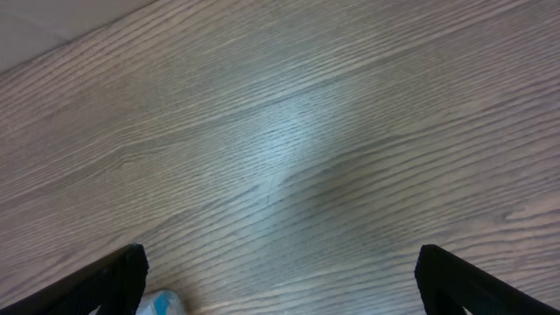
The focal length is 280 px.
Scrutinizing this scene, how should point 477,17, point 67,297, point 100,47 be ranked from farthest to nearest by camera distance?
point 100,47
point 477,17
point 67,297

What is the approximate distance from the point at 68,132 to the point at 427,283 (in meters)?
0.430

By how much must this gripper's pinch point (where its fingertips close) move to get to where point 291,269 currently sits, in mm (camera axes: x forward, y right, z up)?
(240, 17, -98)

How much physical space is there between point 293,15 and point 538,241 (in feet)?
1.198

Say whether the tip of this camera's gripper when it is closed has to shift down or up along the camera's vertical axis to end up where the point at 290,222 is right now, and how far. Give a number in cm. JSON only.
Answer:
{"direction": "down", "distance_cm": 4.3}

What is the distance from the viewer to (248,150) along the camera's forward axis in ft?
1.105

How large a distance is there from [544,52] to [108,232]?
0.544 metres

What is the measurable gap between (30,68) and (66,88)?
5.9 cm

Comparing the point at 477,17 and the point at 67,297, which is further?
the point at 477,17

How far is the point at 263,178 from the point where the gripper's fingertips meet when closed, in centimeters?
24.1

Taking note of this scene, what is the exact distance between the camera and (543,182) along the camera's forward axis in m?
0.299

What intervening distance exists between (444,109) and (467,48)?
0.070 m

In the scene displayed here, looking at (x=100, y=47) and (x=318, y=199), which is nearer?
(x=318, y=199)

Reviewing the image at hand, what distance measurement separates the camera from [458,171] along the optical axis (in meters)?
0.308

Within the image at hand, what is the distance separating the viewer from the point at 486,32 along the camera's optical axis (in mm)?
301

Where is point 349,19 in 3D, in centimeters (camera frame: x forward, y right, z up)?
(31.8, 8.1, 15.4)

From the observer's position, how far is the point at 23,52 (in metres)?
0.349

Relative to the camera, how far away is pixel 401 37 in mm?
312

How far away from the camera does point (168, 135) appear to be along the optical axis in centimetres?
34.9

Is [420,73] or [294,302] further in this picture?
[294,302]

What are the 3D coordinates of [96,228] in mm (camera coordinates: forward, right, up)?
(365, -235, -94)

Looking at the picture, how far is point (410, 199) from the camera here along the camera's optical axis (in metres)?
0.316

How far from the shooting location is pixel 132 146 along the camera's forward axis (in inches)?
14.01

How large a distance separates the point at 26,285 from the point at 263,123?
15.36 inches

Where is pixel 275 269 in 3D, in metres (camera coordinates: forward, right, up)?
(0.337, -0.003, -0.134)

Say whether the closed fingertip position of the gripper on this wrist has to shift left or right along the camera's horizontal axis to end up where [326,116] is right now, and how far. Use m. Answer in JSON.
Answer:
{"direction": "right", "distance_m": 0.056}

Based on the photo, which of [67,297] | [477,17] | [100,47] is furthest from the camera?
[100,47]
